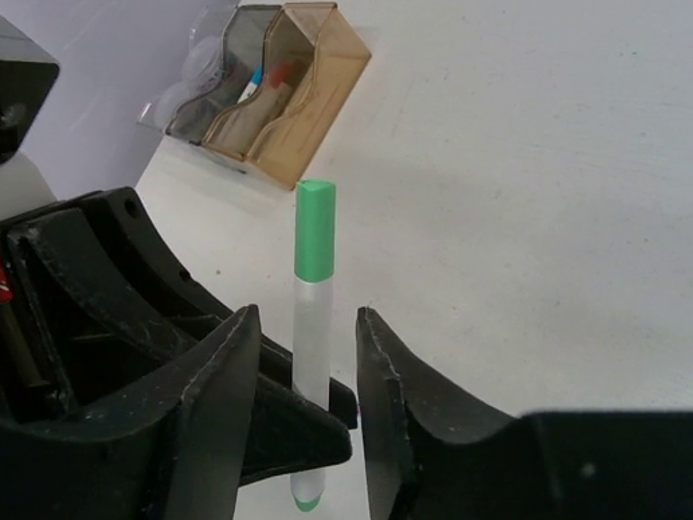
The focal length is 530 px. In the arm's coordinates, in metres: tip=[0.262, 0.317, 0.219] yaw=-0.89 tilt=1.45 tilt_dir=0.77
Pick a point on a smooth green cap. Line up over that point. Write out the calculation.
Smooth green cap: pixel (316, 195)
Spot straight below the gripper: (535, 443)
Gap right in the image ≈ 0.008 m (as if seen from straight overhead; perspective puts the point's pixel left of the landing spot)
Gap up in the image ≈ 0.036 m
Image right, in the arm's axes = (cos(yaw), sin(yaw)) = (cos(-0.89), sin(-0.89)) = (0.629, -0.777)
Image up, in the arm's axes = (-sin(yaw), cos(yaw)) = (0.777, 0.629)
Move = gap right × image right + gap up × image up = 0.008 × (0.629, -0.777) + 0.036 × (0.777, 0.629) = (0.033, 0.016) m
New position = tip + move = (0.262, 0.317) + (0.033, 0.016) = (0.295, 0.333) m
Distance to move = √(0.033² + 0.016²) = 0.037 m
Already lined up (within 0.02 m)? 0.037 ≥ 0.02, so no
